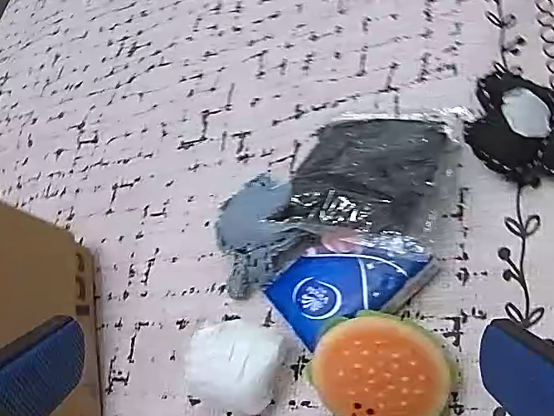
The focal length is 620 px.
The vertical direction in the picture that takes the white wad at <234, 366> to the blue packet at <346, 290> is up.
To place the blue packet at <346, 290> at the white wad at <234, 366>, the robot would have to move it horizontally to the left in the image.
